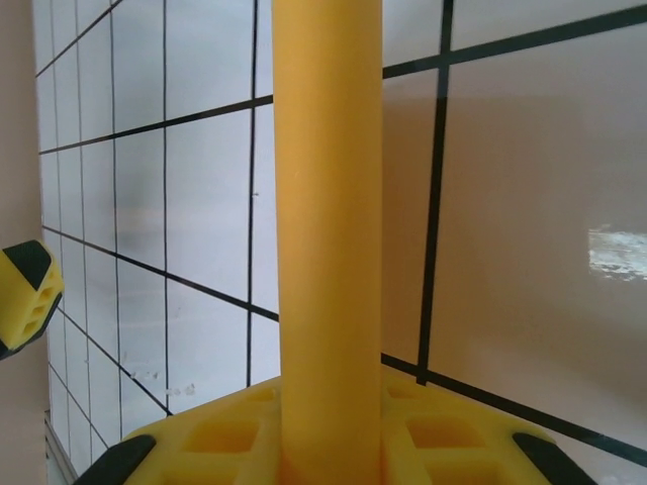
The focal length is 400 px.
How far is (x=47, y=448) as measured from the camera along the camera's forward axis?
632 mm

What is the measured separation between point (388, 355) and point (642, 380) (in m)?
0.072

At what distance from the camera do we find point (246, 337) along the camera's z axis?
8.13 inches

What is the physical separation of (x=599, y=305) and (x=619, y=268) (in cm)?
1.0

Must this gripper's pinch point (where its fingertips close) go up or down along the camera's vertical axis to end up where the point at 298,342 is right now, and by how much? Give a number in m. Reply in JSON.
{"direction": "up", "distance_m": 0.021}

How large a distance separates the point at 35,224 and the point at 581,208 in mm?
668

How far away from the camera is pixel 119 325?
348 mm

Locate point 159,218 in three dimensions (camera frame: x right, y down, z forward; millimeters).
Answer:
(-113, -19, 274)

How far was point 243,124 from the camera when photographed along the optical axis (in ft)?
0.647

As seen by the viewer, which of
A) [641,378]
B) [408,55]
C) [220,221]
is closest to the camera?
[641,378]

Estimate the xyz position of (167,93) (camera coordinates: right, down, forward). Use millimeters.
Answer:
(-100, -99, 255)

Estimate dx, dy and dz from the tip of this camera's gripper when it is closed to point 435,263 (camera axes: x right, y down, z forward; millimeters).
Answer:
(34, -29, 34)

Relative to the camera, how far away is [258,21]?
0.184 metres

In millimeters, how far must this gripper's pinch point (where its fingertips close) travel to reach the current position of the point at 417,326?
50

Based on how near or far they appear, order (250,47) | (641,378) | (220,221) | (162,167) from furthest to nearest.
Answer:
(162,167)
(220,221)
(250,47)
(641,378)

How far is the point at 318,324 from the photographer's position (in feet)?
0.183

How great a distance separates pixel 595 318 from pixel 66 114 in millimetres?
513

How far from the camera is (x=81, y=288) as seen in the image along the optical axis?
43.1 centimetres

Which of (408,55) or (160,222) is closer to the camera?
(408,55)

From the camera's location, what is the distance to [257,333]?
20.0 centimetres

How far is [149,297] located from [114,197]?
0.101 m

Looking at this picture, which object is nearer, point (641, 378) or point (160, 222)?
point (641, 378)

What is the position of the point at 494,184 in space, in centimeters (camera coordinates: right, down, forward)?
(4.9, -1.8, 11.2)

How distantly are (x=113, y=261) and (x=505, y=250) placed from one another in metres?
0.335

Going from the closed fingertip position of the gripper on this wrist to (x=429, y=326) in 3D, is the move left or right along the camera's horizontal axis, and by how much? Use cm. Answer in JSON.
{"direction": "right", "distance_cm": 3.3}

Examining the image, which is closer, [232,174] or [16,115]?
[232,174]

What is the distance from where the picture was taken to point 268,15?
17.9 centimetres
